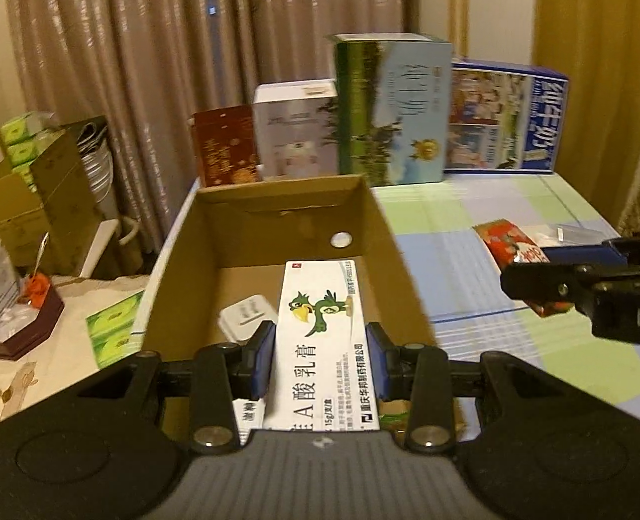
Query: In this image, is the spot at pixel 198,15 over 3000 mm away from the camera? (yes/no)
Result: no
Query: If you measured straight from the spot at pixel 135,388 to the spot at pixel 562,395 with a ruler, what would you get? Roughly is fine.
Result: approximately 99 mm
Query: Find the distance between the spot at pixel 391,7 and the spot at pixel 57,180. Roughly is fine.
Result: approximately 1378 mm
